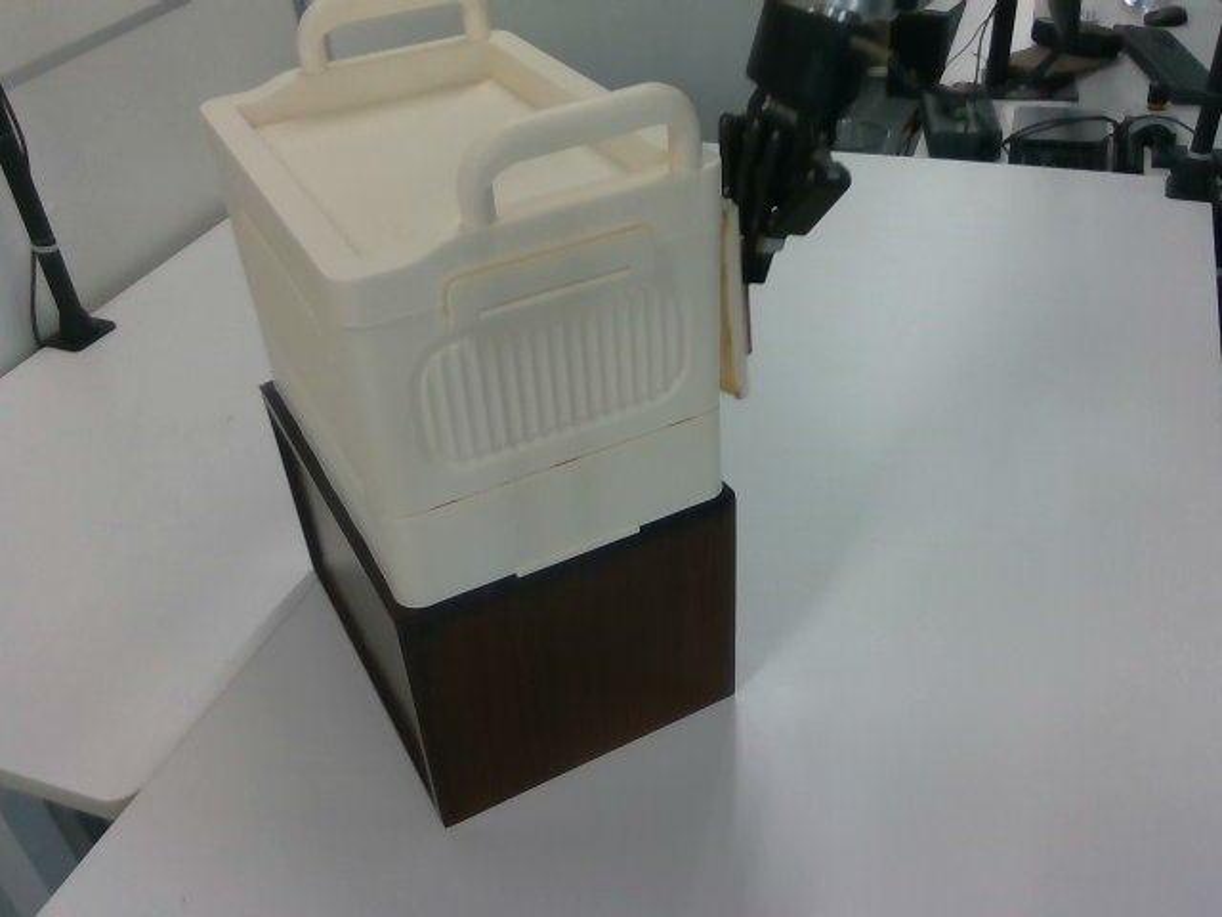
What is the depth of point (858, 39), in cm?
70.8
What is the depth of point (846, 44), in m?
0.72
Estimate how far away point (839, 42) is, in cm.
70.2
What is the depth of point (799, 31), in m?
0.70
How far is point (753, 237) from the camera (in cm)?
78.2
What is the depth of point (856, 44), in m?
0.71
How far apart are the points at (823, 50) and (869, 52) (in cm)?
3.4
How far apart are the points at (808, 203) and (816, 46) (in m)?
0.09
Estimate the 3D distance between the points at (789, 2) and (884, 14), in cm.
5.8
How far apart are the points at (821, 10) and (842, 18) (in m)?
0.01
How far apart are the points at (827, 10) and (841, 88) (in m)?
0.05
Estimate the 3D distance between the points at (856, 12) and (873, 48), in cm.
2.9
